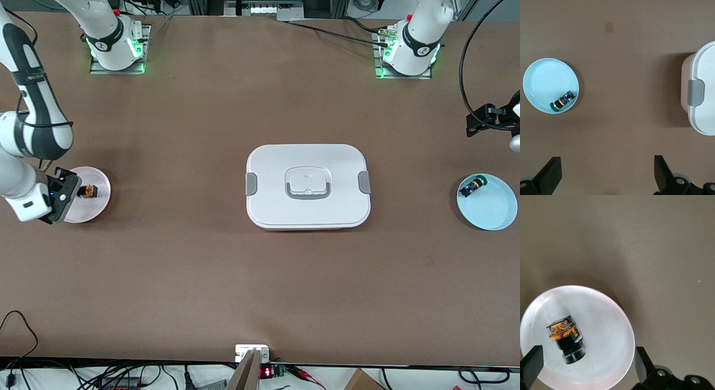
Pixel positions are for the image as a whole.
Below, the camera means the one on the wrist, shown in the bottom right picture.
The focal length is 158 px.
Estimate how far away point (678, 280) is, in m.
0.228
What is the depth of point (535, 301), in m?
0.241
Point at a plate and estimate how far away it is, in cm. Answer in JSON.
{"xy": [588, 367], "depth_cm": 26.0}
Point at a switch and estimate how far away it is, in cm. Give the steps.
Location: (565, 337)
Opposite edges: (557, 321), (580, 358)
Size in pixels = sqrt((580 - 557)**2 + (358 - 321)**2) = 44 px
Real size ~ 6.5 cm
Distance from the camera = focal length * real size / size in pixels = 158 * 6.5 / 44 = 23.3 cm
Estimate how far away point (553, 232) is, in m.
0.235
